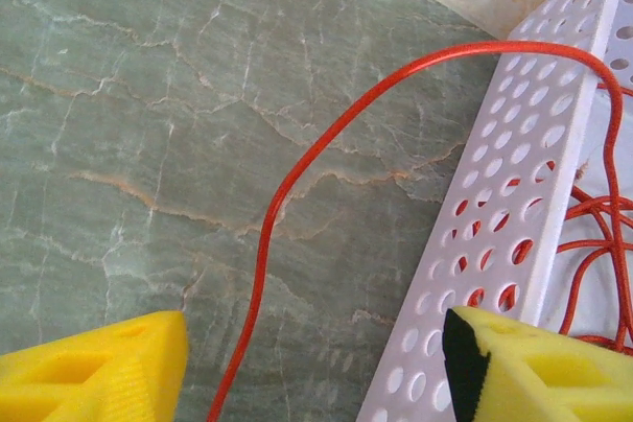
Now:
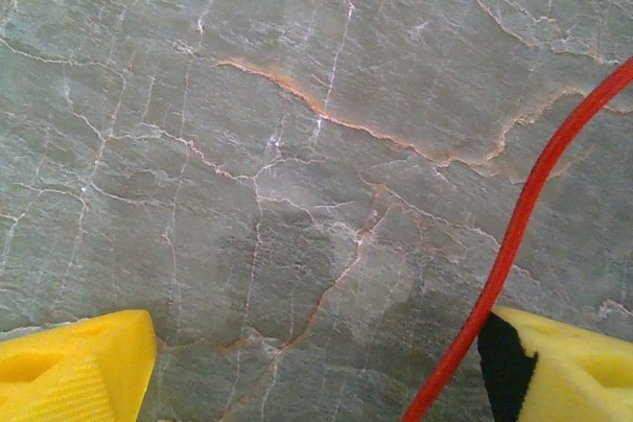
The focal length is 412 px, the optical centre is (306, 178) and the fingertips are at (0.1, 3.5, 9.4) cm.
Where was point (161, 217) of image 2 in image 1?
[27, 299]
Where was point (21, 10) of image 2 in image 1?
out of view
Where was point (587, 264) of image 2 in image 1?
[343, 288]
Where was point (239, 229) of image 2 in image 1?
[92, 298]
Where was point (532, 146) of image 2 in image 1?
[303, 213]
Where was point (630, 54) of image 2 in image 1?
[364, 145]
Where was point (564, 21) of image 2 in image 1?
[321, 126]
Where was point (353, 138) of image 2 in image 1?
[176, 221]
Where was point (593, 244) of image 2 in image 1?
[347, 274]
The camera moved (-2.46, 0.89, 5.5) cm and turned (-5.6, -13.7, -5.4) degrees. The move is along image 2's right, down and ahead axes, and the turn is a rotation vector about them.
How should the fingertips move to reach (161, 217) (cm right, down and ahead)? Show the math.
In image 1: (27, 299)
Lens distortion: small, but the parallax is too slight for a reliable depth
Depth ≈ 10.5 cm
Right of the camera = (x − centre x) × depth ÷ focal length = (161 − 306) × 10.5 ÷ 412 = -3.7 cm
Down from the camera = (y − centre y) × depth ÷ focal length = (217 − 178) × 10.5 ÷ 412 = 1.0 cm
From the fingertips = (right, down, depth) − fingertips = (-3.7, 1.0, 10.5) − (0.1, 3.5, 9.4) = (-3.8, -2.5, 1.1) cm
If I closed now, would that point be between the fingertips? no
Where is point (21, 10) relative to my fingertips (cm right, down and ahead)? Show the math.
In image 1: out of view, so can't triangulate
Depth ≈ 11.3 cm
Right of the camera = (x − centre x) × depth ÷ focal length = (21 − 306) × 11.3 ÷ 412 = -7.8 cm
Down from the camera = (y − centre y) × depth ÷ focal length = (10 − 178) × 11.3 ÷ 412 = -4.6 cm
From the fingertips = (right, down, depth) − fingertips = (-7.8, -4.6, 11.3) − (0.1, 3.5, 9.4) = (-7.9, -8.1, 1.9) cm
If I closed now, would that point be between the fingertips? no
